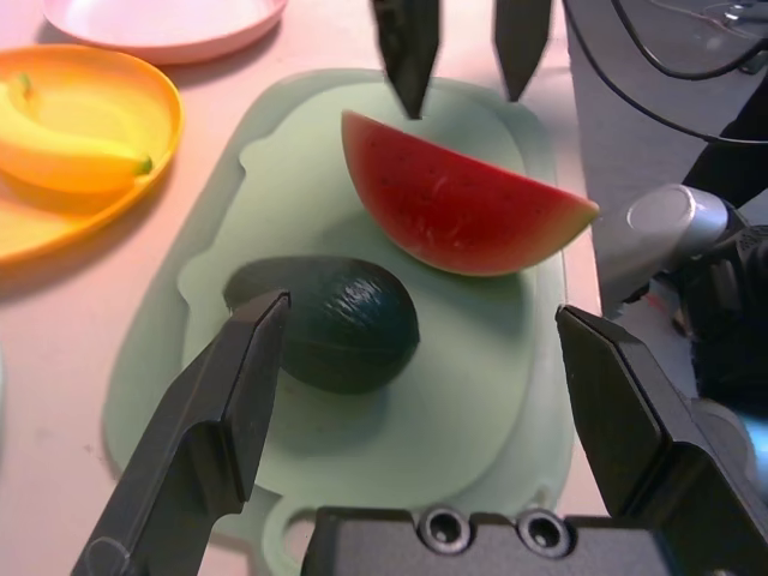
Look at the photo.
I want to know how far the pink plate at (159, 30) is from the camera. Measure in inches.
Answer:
About 15.2 inches.
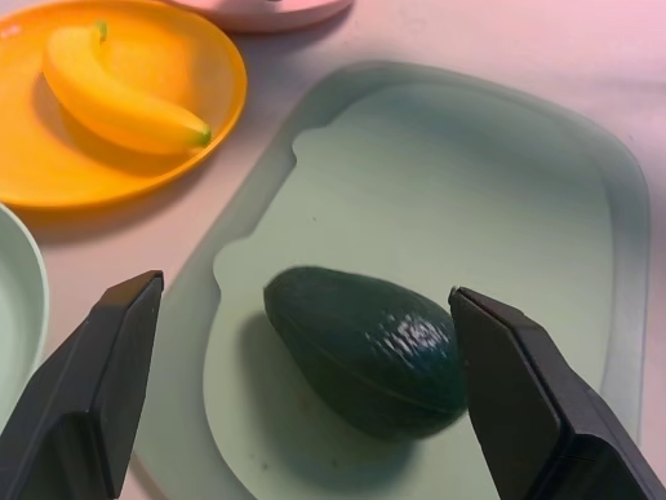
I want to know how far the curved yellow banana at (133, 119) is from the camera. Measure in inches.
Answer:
About 11.4 inches.
